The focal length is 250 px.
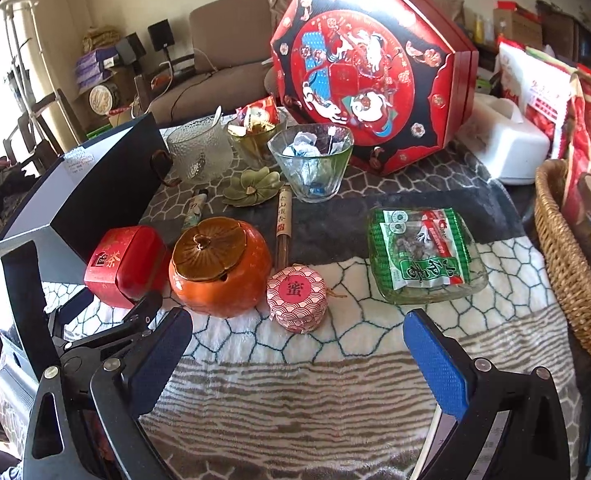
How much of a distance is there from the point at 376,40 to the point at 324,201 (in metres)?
0.19

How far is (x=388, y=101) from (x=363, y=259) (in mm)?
168

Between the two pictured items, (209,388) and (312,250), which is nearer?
(209,388)

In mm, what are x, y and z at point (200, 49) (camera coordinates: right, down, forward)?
(-578, -1157, 1164)

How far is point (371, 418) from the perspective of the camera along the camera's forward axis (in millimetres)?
143

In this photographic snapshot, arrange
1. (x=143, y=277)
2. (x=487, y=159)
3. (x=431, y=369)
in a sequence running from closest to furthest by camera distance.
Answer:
(x=431, y=369) → (x=143, y=277) → (x=487, y=159)

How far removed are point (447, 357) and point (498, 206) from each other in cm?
28.5

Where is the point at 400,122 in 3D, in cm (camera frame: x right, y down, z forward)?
(11.2, -12.6, 23.9)

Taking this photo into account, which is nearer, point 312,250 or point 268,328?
point 268,328

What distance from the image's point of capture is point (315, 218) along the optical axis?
0.28 meters

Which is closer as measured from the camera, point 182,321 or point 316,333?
point 182,321

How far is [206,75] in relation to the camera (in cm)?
108.6

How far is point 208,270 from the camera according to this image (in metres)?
0.18

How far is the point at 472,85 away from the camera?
22.8 centimetres

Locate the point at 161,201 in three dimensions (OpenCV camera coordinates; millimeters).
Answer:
(-210, -61, 359)

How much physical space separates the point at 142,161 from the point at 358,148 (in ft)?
1.06

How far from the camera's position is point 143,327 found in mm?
150

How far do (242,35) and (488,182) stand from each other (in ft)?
4.74

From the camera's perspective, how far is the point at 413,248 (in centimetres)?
20.8

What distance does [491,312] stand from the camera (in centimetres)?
17.4

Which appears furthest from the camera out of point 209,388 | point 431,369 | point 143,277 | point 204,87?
point 204,87

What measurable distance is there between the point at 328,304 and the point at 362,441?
0.12 metres

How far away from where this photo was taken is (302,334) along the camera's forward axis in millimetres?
197
